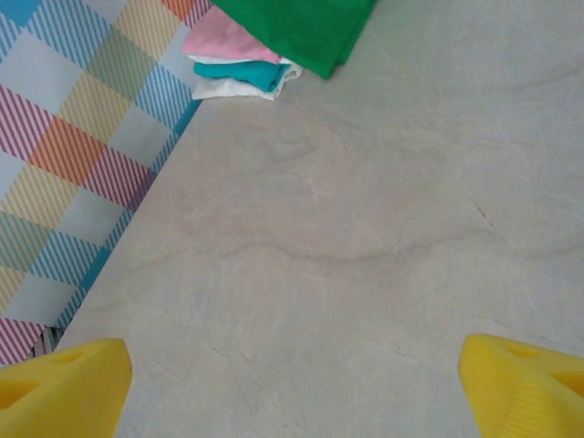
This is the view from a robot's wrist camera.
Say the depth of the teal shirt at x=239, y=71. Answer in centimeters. Approximately 50.7 cm.
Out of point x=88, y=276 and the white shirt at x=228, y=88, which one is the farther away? point x=88, y=276
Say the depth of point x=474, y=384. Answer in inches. The depth is 3.4 in.
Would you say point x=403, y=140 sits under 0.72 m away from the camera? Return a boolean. true
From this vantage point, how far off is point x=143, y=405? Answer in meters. Somewhere near 0.396 m.
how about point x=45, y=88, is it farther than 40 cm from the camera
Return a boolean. true
